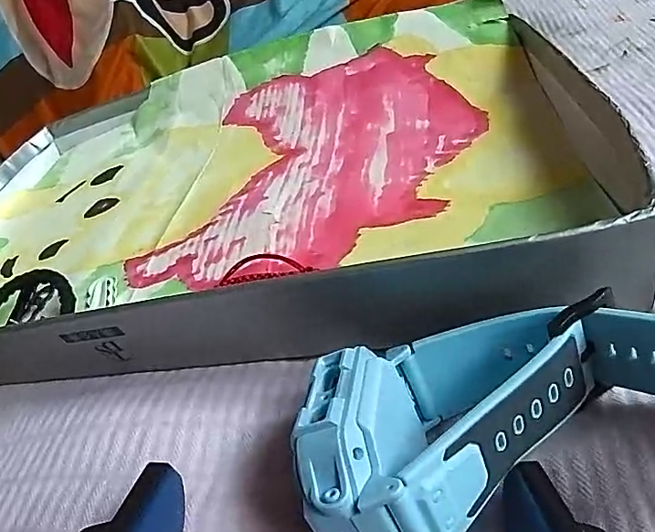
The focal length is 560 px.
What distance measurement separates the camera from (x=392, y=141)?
10.54 inches

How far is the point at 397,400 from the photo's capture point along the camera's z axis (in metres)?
0.11

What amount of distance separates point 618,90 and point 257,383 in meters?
0.22

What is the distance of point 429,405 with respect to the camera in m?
0.12

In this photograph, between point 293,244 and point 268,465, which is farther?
point 293,244

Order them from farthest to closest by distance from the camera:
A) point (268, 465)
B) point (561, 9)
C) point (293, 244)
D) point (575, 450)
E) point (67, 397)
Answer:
point (561, 9) > point (293, 244) > point (67, 397) > point (268, 465) > point (575, 450)

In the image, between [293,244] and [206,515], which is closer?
[206,515]

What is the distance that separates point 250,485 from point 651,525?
8.9 cm

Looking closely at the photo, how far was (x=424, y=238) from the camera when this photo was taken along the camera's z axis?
19.4 centimetres

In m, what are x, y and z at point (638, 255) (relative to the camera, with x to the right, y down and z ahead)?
(0.078, -0.004, 0.126)

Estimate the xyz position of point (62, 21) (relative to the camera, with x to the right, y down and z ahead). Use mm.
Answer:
(-635, -607, 1165)

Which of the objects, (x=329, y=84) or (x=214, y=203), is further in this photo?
(x=329, y=84)

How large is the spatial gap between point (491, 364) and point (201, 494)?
0.07 m

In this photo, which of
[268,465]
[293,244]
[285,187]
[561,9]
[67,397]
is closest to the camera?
[268,465]

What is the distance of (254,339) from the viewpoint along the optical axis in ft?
0.50

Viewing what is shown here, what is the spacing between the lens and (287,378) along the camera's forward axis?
153mm

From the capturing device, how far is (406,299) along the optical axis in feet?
0.46

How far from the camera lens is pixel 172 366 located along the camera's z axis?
0.17 meters

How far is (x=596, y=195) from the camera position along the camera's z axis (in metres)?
0.18

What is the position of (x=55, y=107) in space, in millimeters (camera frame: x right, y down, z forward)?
(-649, -394, 1203)

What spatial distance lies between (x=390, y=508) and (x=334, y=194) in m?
0.16

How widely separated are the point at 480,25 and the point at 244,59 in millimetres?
153

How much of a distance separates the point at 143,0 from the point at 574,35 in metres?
1.19
